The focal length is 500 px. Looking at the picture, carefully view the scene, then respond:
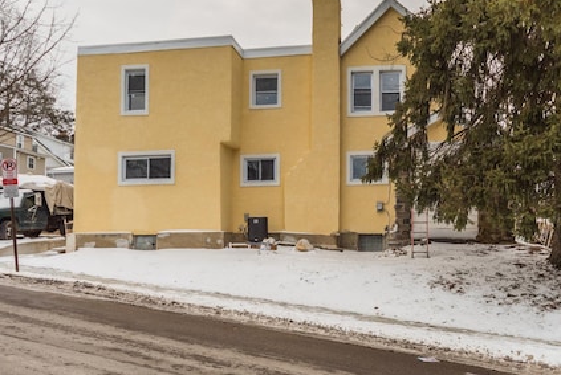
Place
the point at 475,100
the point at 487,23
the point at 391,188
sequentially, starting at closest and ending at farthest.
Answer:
1. the point at 487,23
2. the point at 475,100
3. the point at 391,188

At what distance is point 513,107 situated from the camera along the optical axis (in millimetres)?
8693

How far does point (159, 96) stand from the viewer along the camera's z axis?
16191 millimetres

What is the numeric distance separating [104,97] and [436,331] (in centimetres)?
1306

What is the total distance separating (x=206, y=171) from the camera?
15.8 metres

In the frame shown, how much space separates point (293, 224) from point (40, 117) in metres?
22.7

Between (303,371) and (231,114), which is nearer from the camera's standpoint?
(303,371)

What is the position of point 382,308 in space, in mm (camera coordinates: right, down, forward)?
(1960, 2302, 9455)

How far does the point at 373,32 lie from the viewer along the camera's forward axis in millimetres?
15745

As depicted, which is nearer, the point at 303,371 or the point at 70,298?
the point at 303,371

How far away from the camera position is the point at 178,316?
8656 millimetres

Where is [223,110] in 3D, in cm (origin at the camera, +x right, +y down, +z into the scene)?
(-179, -244, 1573)

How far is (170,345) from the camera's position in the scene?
22.0ft

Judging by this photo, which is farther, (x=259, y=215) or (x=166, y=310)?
(x=259, y=215)

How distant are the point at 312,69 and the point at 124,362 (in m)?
12.2

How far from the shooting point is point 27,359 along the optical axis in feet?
19.3

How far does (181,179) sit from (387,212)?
261 inches

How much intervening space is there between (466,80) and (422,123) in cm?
161

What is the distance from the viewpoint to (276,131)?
54.5 feet

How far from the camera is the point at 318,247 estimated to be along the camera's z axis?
15.5 meters

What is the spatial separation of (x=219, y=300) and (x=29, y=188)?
1284 cm

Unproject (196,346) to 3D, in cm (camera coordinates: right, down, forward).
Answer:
(-110, 210, 671)

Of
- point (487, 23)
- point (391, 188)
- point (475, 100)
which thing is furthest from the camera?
point (391, 188)
